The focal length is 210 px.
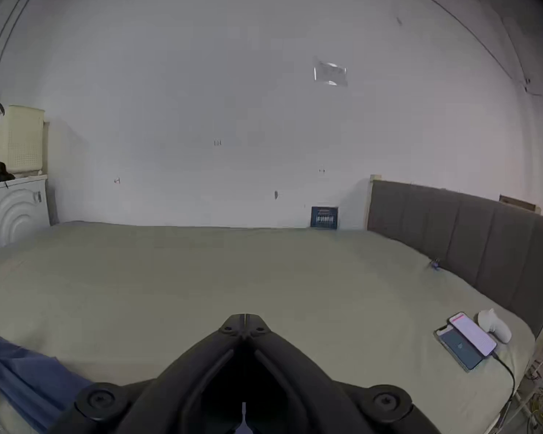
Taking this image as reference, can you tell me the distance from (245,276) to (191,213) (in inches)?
27.31

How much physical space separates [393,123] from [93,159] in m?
2.01

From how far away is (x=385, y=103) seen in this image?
1167mm

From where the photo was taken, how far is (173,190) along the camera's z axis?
3.560 feet

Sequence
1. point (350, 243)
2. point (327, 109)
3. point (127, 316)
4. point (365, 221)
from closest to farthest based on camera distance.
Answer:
point (127, 316)
point (350, 243)
point (327, 109)
point (365, 221)

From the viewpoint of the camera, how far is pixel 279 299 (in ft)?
1.56

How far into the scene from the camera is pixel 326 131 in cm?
115.1

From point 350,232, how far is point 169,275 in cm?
94.2

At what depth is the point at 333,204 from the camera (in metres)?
1.25

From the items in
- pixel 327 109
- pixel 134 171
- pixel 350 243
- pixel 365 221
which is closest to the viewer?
pixel 350 243

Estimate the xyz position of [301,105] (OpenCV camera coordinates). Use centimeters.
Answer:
(18.8, -64.7, 109.7)

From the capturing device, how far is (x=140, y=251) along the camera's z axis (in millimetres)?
672

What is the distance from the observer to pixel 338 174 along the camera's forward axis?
1.22 metres

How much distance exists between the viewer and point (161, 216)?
3.609 ft

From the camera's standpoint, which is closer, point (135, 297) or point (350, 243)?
point (135, 297)

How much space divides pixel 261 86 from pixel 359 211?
96.9 centimetres

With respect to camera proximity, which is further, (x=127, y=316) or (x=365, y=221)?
(x=365, y=221)

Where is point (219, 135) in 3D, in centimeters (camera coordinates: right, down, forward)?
(-27.8, -45.4, 106.6)

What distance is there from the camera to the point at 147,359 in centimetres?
24.5

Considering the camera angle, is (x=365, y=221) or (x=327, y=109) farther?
(x=365, y=221)

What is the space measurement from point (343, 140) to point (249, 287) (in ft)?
3.43

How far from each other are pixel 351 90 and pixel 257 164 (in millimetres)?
793

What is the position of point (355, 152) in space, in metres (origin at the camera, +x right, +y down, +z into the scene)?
(0.531, -0.399, 1.203)
